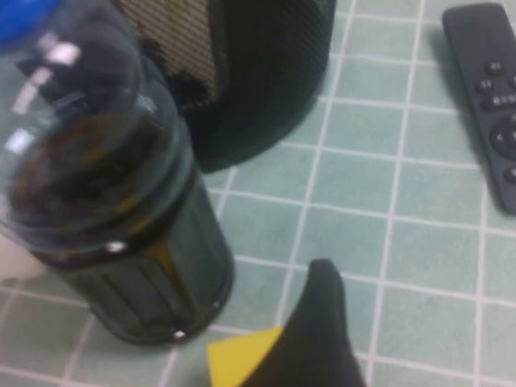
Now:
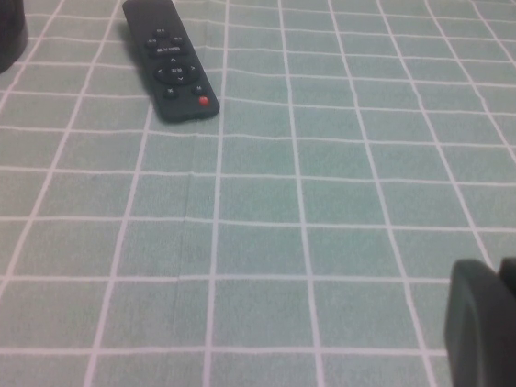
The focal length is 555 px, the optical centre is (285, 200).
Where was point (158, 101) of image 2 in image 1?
[496, 181]
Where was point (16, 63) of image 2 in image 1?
[320, 99]
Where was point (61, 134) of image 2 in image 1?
[384, 222]
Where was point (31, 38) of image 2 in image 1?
[332, 54]
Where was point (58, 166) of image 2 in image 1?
[388, 275]
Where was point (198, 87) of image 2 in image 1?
out of view
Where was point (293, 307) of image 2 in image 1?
out of view
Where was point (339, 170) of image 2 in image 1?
out of view
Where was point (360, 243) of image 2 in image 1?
out of view
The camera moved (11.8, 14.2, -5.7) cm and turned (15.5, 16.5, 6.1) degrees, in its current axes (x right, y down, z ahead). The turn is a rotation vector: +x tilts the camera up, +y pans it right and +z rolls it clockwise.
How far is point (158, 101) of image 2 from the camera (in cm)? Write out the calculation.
Match in image 1: (496, 181)
Lens distortion: small
Without the rotation = (496, 181) rotated by (-15.5, -16.5, -6.1) degrees = (334, 317)
Shift in y = 317 - 101 = 216 px
Pixels from centre = 317 - 200 = 117 px
Depth = (focal length * move down - pixels from centre * move ahead) / shift = (555 * 14.2 - 117 * (-5.7)) / 216 = (7881 - (-666.9)) / 216 = 8547.9 / 216 = 39.6 cm
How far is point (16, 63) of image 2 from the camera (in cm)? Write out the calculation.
Match in image 1: (320, 99)
Lens distortion: small
Without the rotation = (320, 99) rotated by (-15.5, -16.5, -6.1) degrees = (155, 256)
Shift in y = 256 - 63 = 193 px
Pixels from centre = 256 - 200 = 56 px
Depth = (focal length * move down - pixels from centre * move ahead) / shift = (555 * 14.2 - 56 * (-5.7)) / 193 = (7881 - (-319.2)) / 193 = 8200.2 / 193 = 42.5 cm
